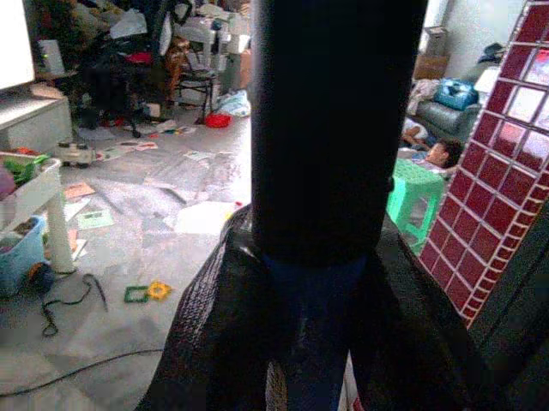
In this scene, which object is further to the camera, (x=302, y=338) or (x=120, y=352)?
(x=120, y=352)

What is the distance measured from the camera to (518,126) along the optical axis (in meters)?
0.49

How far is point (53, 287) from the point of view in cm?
111.6

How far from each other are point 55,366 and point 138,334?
0.679 ft

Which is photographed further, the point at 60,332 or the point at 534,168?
the point at 60,332

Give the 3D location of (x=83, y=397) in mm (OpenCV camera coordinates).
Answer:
(-461, 478, 850)

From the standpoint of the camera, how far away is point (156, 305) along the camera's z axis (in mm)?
1117

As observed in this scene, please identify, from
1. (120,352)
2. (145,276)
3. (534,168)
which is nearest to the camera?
(534,168)

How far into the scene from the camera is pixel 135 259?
4.240 feet

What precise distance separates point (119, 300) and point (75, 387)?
283mm

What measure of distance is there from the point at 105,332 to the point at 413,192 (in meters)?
1.12

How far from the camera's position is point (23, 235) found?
1.08 meters

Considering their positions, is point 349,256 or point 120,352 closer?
point 349,256

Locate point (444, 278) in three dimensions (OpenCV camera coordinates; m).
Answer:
(0.297, 0.135, 0.605)

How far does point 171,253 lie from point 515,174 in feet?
3.79

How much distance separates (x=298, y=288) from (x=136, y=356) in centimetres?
104.9

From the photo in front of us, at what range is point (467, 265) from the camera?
0.55 metres

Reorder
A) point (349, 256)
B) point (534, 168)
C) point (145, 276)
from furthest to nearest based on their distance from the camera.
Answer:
1. point (145, 276)
2. point (534, 168)
3. point (349, 256)

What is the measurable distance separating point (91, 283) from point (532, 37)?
1275 millimetres

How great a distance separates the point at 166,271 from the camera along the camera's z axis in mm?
1262

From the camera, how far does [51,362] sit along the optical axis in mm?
908

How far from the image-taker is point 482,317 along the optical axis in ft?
1.76

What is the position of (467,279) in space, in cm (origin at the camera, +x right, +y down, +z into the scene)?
(30.7, 12.4, 55.0)
